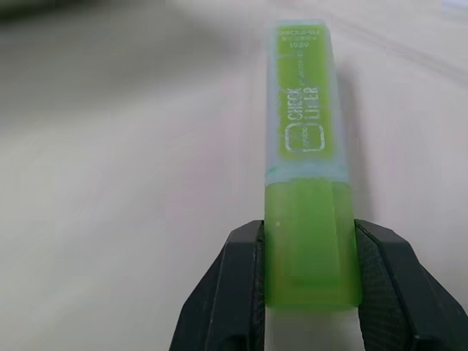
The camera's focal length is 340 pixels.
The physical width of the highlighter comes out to 1 in.
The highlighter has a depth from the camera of 4 in.
